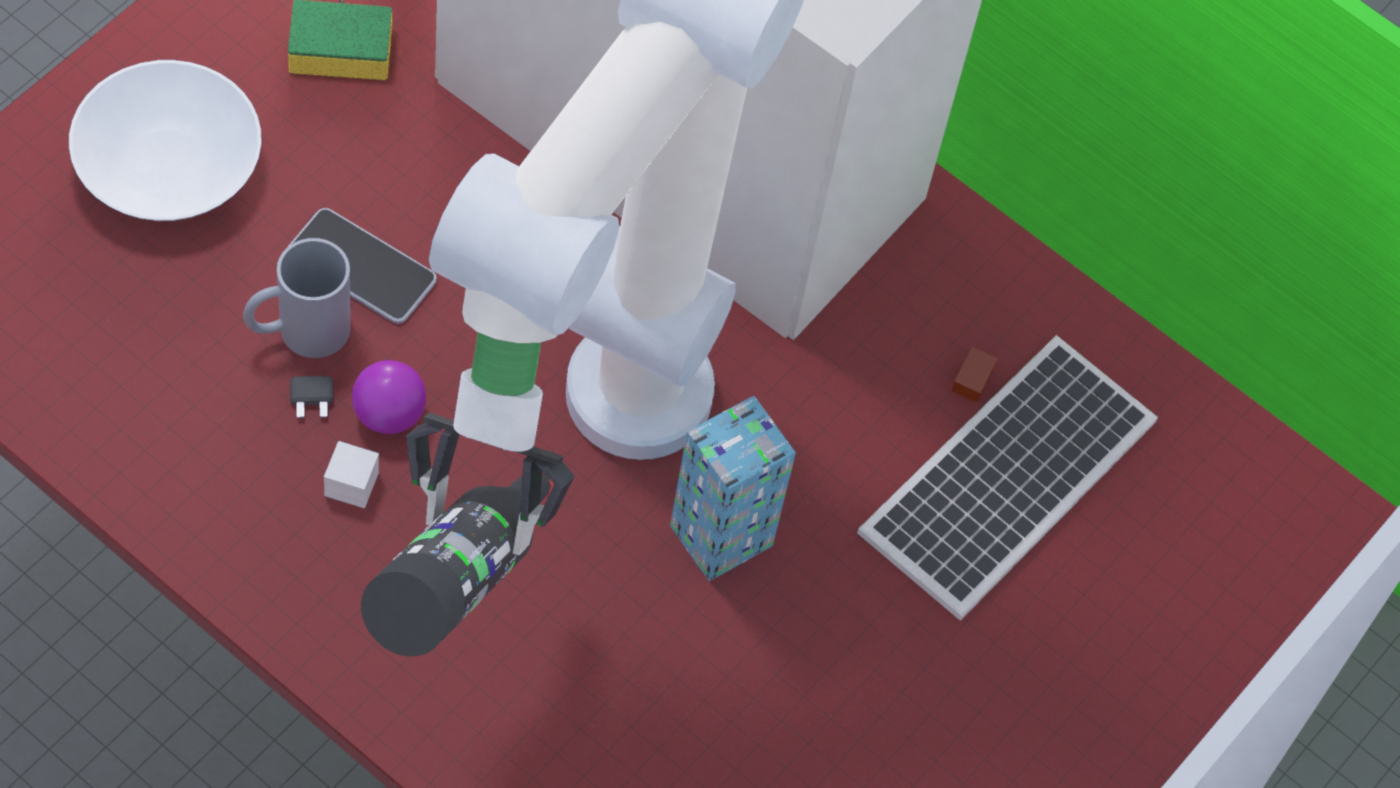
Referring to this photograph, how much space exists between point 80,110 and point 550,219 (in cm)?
76.7

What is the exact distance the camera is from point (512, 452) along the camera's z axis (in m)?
3.049

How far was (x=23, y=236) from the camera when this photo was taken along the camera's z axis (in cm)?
311.5

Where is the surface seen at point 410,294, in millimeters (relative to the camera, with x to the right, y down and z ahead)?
(-284, -98, 3113)

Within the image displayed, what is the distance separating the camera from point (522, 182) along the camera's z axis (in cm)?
257.1

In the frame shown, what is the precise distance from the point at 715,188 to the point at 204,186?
2.163ft

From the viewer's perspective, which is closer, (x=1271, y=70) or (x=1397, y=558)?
(x=1397, y=558)

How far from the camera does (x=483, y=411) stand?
104.56 inches

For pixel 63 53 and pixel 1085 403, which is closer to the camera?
pixel 1085 403

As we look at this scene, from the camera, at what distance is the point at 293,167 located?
3.180 metres

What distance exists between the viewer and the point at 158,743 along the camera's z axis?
3.655 metres

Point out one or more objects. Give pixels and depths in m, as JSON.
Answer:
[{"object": "sponge", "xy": [340, 39], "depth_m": 3.211}, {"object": "block", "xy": [974, 374], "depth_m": 3.113}]

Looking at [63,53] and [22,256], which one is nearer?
[22,256]

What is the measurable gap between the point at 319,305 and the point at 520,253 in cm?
49.0

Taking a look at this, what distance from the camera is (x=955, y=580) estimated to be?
9.874ft

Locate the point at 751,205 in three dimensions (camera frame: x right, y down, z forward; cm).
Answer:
(4.9, -17.8, 299.7)

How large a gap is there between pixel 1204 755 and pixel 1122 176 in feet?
3.793

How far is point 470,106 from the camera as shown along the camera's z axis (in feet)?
10.606
